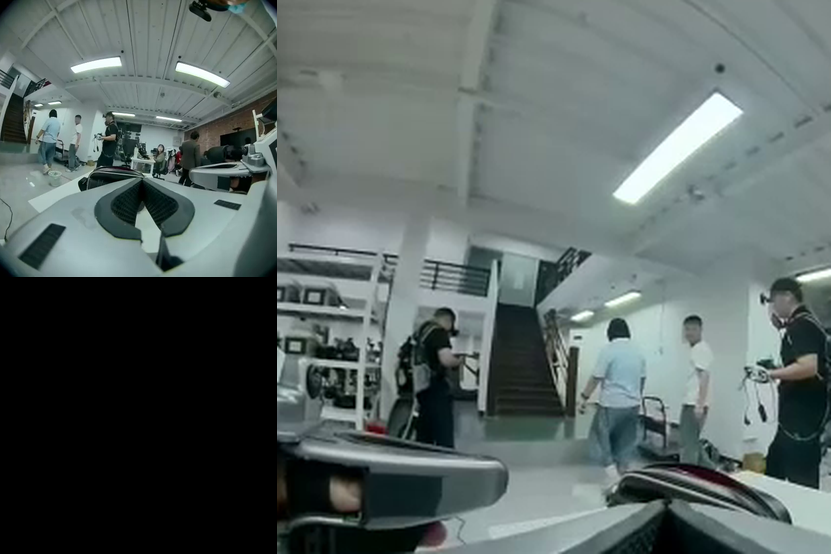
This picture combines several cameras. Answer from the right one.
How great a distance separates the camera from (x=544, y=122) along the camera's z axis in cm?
229.3

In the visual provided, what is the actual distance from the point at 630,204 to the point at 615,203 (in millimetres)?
145

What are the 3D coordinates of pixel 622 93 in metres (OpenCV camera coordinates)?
(0.353, -1.217, 1.881)

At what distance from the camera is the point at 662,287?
4725 mm

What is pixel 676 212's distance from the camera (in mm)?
2826

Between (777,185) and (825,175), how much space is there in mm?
442

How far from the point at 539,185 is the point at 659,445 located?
125.43 inches

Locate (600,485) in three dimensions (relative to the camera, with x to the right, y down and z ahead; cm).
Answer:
(30.3, 190.2, 230.1)

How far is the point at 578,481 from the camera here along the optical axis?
2425 millimetres

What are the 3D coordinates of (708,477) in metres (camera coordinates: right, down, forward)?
(0.163, 0.228, 0.251)

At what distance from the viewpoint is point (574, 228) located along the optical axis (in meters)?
3.593

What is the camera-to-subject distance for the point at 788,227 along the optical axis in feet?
8.647

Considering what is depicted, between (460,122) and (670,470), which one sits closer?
(670,470)

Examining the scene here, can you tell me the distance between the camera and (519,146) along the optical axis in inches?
102.36

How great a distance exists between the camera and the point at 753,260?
10.468 feet

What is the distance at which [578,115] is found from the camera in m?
2.152

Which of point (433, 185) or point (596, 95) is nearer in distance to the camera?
point (596, 95)

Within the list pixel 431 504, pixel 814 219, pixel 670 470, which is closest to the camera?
pixel 431 504

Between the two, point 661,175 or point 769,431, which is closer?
point 661,175

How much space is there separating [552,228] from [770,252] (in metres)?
2.776

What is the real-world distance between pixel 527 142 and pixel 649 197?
122.8cm

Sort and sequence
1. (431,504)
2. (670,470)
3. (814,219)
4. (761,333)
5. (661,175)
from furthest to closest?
1. (761,333)
2. (814,219)
3. (661,175)
4. (670,470)
5. (431,504)

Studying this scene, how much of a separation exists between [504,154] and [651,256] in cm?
218.2
